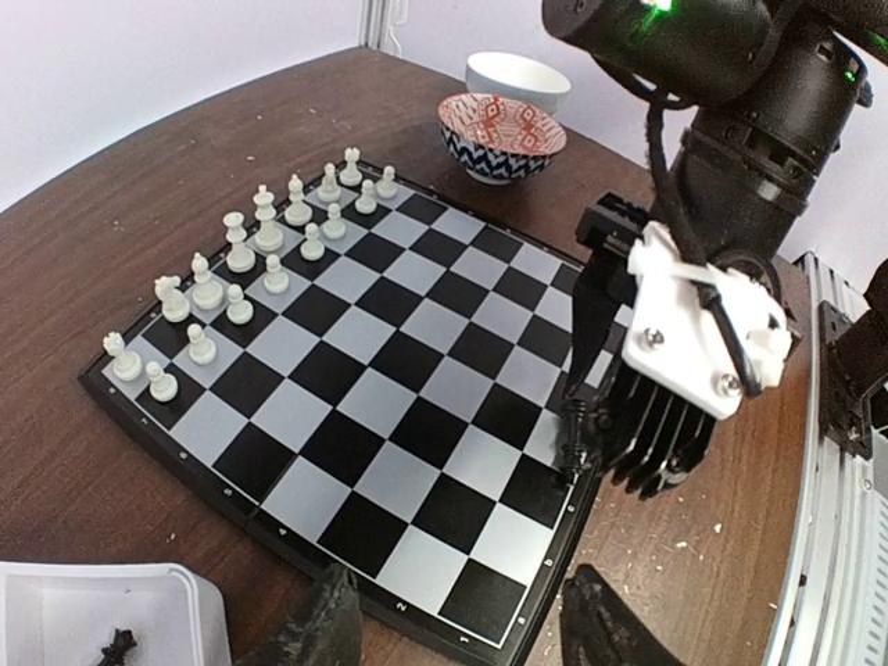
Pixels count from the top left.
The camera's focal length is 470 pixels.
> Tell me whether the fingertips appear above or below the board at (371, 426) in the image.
Below
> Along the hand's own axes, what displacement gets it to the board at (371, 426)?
Left 4.6 cm, then down 4.6 cm, then forward 13.1 cm
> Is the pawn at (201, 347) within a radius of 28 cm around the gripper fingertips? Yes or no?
Yes
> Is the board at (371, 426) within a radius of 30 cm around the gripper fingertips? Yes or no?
Yes
